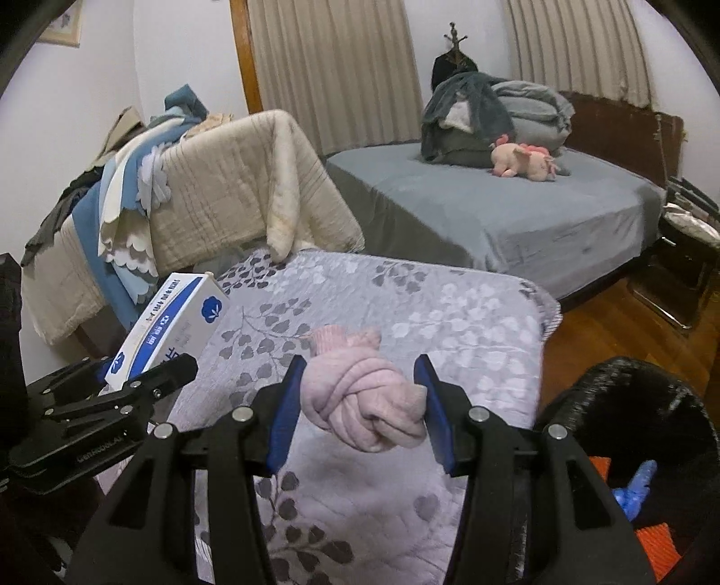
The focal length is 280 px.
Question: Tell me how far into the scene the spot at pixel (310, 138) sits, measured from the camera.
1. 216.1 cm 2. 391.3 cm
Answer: 1. 216.1 cm

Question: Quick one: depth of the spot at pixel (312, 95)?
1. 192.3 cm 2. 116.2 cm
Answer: 1. 192.3 cm

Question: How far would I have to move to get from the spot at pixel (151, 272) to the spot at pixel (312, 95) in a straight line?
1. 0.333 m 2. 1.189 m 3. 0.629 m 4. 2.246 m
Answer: 4. 2.246 m

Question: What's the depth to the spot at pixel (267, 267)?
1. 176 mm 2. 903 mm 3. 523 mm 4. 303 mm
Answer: 3. 523 mm

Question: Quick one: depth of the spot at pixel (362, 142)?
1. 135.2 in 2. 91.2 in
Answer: 2. 91.2 in

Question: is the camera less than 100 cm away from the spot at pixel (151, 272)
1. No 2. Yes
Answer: 2. Yes

